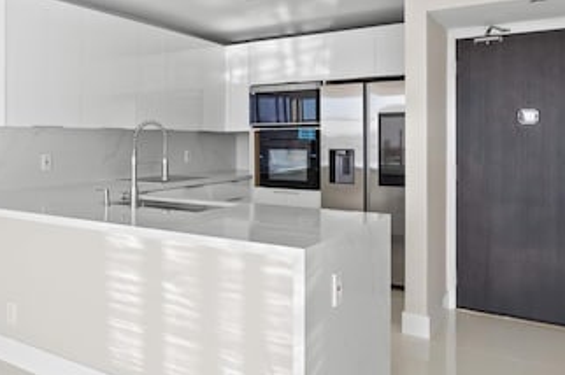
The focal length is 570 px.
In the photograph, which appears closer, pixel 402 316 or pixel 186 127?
pixel 402 316

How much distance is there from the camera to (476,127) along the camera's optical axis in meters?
4.52

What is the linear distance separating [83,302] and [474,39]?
336 cm

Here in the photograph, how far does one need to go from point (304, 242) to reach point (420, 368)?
1.71 meters

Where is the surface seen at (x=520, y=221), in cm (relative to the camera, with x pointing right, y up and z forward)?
(163, -22, 446)

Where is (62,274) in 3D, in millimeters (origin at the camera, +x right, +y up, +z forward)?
(-1153, -459, 2883)

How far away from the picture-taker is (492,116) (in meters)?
4.46

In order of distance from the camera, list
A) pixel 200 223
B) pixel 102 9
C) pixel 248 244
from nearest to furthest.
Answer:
1. pixel 248 244
2. pixel 200 223
3. pixel 102 9

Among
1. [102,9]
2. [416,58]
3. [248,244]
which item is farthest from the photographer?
[102,9]

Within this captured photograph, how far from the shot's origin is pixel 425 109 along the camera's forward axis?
3802 millimetres

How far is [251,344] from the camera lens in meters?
2.37

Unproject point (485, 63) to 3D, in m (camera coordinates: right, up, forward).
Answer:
(1.44, 0.91, 4.45)

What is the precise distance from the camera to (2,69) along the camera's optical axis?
3272 mm

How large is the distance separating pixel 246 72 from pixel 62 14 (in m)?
2.20

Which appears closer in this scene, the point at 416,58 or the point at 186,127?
the point at 416,58

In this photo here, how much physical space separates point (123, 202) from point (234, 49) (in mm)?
2886

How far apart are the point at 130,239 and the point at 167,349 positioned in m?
0.52

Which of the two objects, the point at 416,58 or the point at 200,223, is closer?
the point at 200,223

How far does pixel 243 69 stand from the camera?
5509 mm

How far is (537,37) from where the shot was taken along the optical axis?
4289 millimetres

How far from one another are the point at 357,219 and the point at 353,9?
2729 millimetres

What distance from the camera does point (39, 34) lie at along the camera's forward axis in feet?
11.3

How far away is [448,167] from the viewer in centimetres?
458
